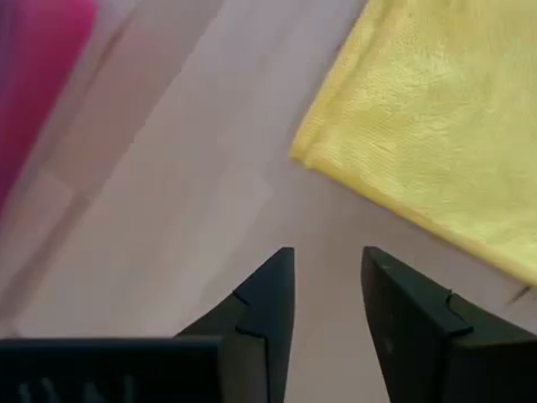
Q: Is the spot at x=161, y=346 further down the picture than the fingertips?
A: yes
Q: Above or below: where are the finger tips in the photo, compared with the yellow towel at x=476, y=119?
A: below
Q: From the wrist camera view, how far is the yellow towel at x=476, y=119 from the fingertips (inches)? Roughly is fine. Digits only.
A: 6
